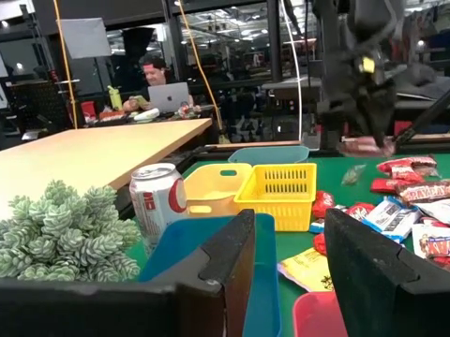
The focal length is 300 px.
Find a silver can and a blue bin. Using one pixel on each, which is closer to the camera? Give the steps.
Silver can: at (158, 197), depth ≈ 35.9 cm
Blue bin: at (269, 154), depth ≈ 67.1 cm
Compare the depths: 35.9 < 67.1
Answer: silver can
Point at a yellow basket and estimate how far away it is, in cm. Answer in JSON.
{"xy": [277, 192], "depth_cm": 56.0}
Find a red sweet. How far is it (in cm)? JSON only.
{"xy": [325, 200], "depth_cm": 47.4}
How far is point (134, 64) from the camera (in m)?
3.459
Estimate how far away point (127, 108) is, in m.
2.520
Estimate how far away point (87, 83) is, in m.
3.387
